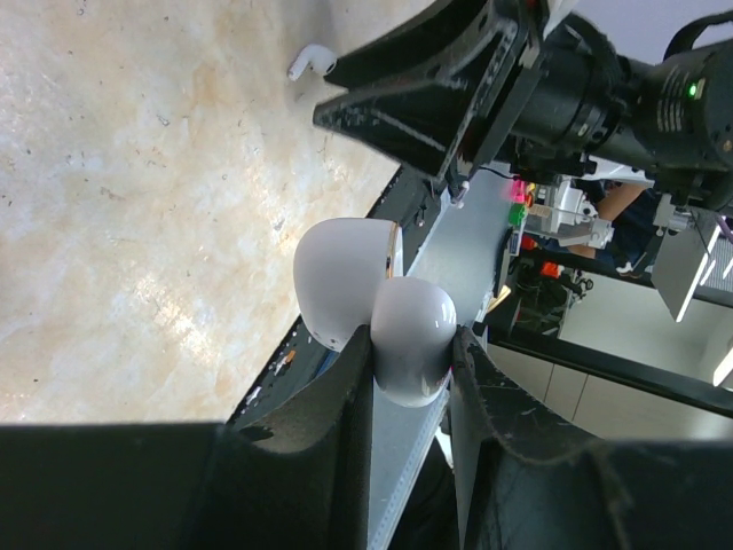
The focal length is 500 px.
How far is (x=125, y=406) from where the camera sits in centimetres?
24.6

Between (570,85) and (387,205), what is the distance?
0.738 ft

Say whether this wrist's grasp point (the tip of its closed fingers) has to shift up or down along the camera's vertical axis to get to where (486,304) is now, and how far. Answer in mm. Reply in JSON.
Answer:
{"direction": "down", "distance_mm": 41}

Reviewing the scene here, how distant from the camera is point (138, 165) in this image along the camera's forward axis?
21.6 cm

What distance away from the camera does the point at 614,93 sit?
0.249 m

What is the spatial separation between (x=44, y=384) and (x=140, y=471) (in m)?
0.207

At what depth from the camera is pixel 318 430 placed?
0.078m

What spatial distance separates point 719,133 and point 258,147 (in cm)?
22.5

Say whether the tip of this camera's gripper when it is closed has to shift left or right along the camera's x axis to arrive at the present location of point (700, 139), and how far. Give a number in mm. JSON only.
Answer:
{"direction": "right", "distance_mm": 129}

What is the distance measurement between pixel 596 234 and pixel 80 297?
103.7 centimetres

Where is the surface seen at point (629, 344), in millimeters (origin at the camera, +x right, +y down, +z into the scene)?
(2529, 669, 4522)

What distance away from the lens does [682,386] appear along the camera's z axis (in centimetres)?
385.5

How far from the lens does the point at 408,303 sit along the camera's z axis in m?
0.122

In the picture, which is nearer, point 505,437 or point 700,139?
point 505,437

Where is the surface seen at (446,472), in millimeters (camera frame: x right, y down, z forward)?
(174, 428, 1058)

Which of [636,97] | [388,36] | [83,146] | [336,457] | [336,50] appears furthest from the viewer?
[336,50]

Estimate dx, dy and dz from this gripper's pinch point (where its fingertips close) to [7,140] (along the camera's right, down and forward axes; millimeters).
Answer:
(-131, -63, 23)

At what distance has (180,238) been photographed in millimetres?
248

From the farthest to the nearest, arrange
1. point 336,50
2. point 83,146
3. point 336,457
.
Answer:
point 336,50 → point 83,146 → point 336,457

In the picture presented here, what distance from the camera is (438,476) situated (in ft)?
3.399

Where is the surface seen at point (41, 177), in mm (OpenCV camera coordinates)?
(-113, -34, 184)

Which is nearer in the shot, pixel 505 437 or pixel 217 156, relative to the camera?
pixel 505 437

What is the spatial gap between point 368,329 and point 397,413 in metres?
0.533

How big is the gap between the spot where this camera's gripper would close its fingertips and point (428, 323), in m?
0.027

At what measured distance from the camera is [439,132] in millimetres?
269

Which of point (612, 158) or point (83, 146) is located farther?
point (612, 158)

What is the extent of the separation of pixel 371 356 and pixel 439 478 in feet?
3.330
